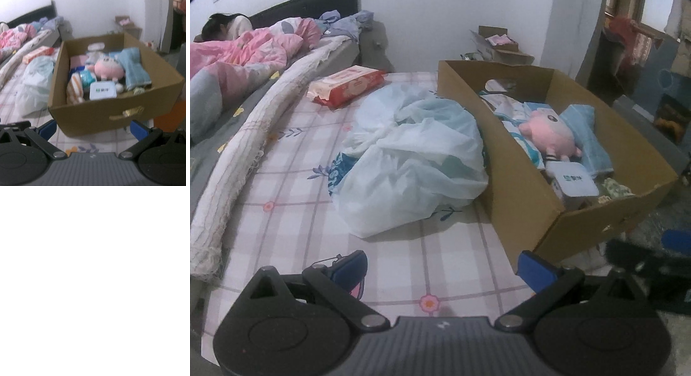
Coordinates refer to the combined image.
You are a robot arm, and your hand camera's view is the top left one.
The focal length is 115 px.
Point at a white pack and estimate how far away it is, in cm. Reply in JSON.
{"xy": [103, 90], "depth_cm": 27.0}
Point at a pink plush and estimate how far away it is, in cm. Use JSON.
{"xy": [109, 68], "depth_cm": 33.2}
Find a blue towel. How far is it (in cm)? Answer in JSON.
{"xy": [134, 73], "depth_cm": 31.9}
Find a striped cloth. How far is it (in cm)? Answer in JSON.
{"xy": [74, 89], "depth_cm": 28.9}
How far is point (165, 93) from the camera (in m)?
0.20
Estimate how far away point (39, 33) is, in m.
1.10
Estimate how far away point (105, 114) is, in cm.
20.3
